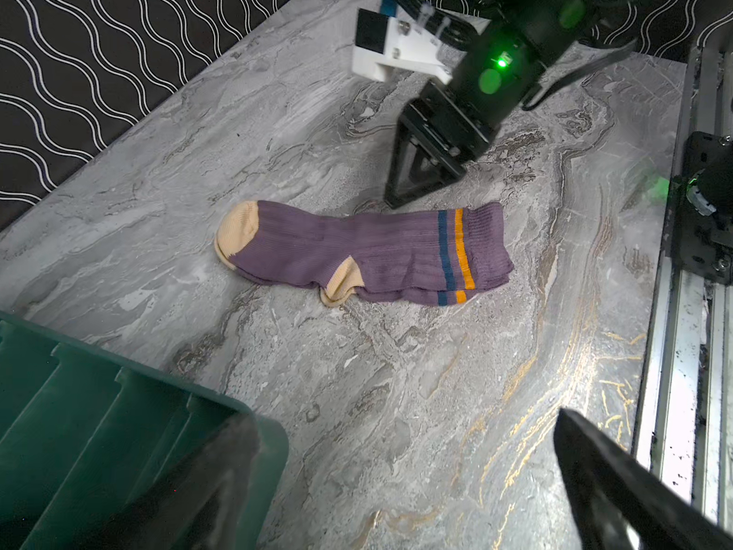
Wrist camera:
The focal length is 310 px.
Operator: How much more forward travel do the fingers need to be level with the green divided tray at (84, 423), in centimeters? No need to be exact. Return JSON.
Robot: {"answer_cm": 11}
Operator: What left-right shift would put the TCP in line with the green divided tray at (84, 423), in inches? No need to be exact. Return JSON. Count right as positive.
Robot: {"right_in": -10}
